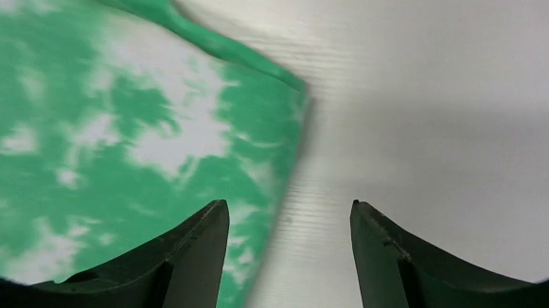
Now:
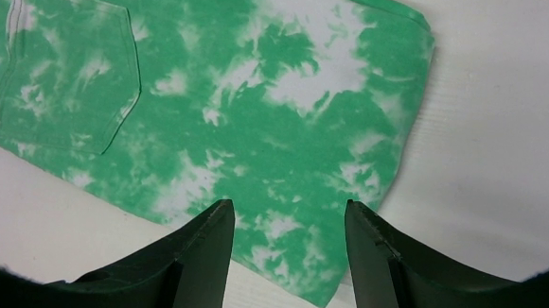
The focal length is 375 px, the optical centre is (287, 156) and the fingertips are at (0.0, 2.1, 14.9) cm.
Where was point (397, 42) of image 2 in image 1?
[262, 103]
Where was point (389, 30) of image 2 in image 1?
[253, 90]
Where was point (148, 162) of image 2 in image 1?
out of view
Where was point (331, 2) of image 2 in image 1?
[185, 54]
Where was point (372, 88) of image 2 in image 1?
[238, 154]
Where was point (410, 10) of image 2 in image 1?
[275, 67]
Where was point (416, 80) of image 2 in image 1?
[287, 145]
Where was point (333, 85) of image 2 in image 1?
[197, 149]
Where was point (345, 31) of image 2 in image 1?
[203, 89]
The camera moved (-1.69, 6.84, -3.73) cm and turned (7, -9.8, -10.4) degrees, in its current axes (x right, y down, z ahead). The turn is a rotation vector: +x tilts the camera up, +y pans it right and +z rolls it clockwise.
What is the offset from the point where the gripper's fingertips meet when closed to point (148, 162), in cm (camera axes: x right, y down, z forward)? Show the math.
In image 1: out of view, so can't triangulate
Depth by eye ≈ 32.2 cm
Right of the camera = (x − centre x) × depth ÷ focal length = (148 − 287) × 32.2 ÷ 375 = -11.9 cm
Down from the camera = (y − centre y) × depth ÷ focal length = (162 − 156) × 32.2 ÷ 375 = 0.5 cm
Offset = (right, down, depth) − fingertips = (-11.9, 0.5, 32.2) − (0.0, 2.1, 14.9) = (-11.9, -1.6, 17.3) cm
Between the fingers? no
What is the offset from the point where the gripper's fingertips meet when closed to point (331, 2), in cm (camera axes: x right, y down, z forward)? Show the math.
In image 1: (185, 54)
Lens distortion: small
With the camera's turn undone = (185, 54) rotated by (-7, 9.8, 10.4) degrees = (268, 94)
Disparity in y = 94 − 2 = 92 px
Pixels from centre = 94 − 156 = -62 px
Depth = (focal length × move down − pixels from centre × move ahead) ÷ disparity = (375 × 6.84 − (-62) × (-3.73)) ÷ 92 = (2565 − 231.26) ÷ 92 = 2333.74 ÷ 92 = 25.4 cm
Right of the camera = (x − centre x) × depth ÷ focal length = (331 − 287) × 25.4 ÷ 375 = 3.0 cm
Down from the camera = (y − centre y) × depth ÷ focal length = (2 − 156) × 25.4 ÷ 375 = -10.4 cm
Offset = (right, down, depth) − fingertips = (3.0, -10.4, 25.4) − (0.0, 2.1, 14.9) = (3.0, -12.5, 10.5) cm
Between the fingers? no
